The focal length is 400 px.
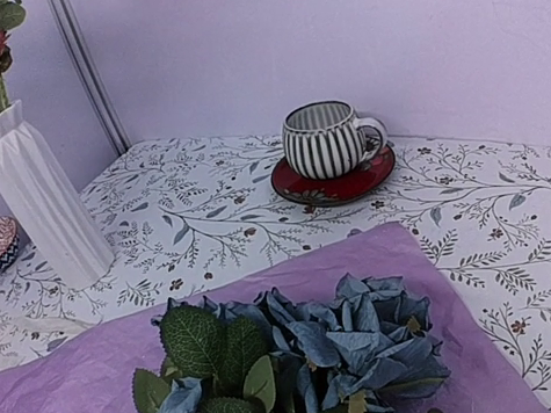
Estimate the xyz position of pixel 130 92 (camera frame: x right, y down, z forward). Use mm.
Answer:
(-295, -232, 745)

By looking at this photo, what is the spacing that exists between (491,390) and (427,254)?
15.3 centimetres

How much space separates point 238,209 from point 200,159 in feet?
0.626

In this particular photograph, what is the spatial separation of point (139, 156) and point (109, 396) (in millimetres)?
530

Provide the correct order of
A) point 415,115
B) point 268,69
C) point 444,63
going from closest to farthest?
point 444,63 < point 415,115 < point 268,69

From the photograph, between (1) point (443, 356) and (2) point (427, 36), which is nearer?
(1) point (443, 356)

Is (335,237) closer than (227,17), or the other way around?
(335,237)

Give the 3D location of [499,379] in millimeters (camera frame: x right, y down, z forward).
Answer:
(160, 124, 233)

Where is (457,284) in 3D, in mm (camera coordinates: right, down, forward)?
(160, 68, 318)

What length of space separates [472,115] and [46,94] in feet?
2.497

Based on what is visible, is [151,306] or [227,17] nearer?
[151,306]

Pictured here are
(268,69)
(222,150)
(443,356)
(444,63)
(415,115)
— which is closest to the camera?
(443,356)

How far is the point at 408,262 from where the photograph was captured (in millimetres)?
353

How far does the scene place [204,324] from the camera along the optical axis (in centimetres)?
21.8

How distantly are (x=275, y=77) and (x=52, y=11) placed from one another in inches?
19.95

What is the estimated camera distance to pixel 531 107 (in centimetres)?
41.7

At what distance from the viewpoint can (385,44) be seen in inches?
18.42

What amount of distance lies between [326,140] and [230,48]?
257mm

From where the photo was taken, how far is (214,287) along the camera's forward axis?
40.4 cm

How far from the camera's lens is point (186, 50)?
0.619 metres

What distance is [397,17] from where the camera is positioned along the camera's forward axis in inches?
17.22

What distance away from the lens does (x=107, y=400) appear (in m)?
0.315

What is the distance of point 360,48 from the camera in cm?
48.7
